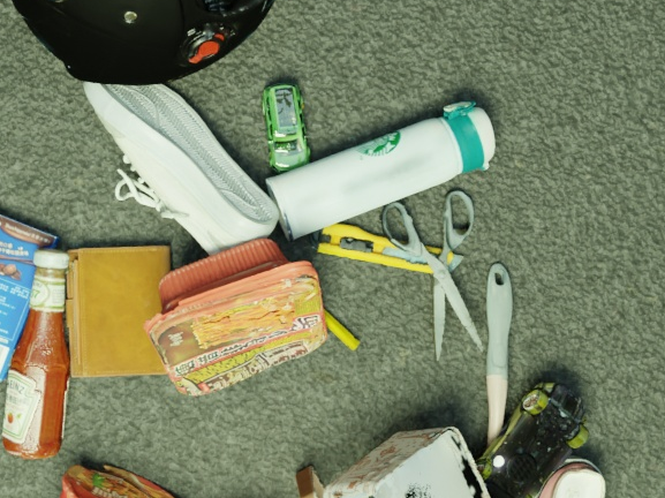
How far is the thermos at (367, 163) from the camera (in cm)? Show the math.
Edge pixels: (277, 207), (492, 127)
Real size parallel to the image plane ≈ 22.6 cm
Size in the image = √((492 − 277)² + (207 − 127)²) = 229 px
Focal length ≈ 1060 px
Distance from the camera = focal length × real size ÷ size in the image = 1060 × 22.6 ÷ 229 = 104.6 cm
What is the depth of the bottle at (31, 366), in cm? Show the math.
Edge pixels: (51, 248), (27, 458)
Real size parallel to the image plane ≈ 20.9 cm
Size in the image = √((51 − 27)² + (458 − 248)²) = 211 px
Distance from the camera = focal length × real size ÷ size in the image = 1060 × 20.9 ÷ 211 = 105.0 cm
